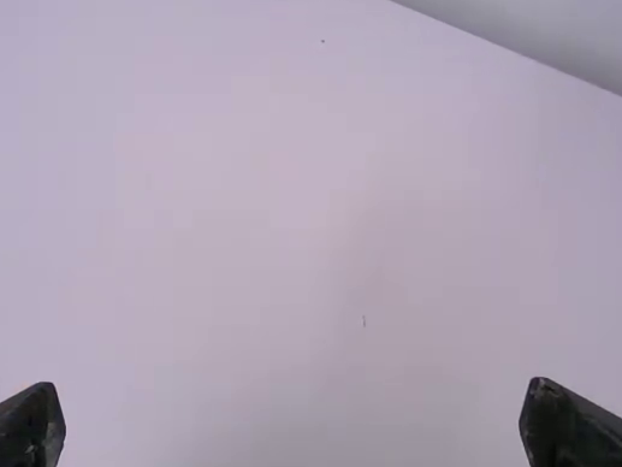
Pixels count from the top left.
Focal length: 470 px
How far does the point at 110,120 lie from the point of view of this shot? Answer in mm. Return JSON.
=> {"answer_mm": 255}
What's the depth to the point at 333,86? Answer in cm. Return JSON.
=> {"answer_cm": 28.0}
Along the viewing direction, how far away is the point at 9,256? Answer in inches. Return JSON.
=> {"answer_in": 8.5}
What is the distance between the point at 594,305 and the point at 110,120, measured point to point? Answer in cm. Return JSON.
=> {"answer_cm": 26.8}
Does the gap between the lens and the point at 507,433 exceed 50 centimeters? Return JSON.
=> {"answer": false}
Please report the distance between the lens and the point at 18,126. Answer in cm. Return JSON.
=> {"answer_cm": 24.8}
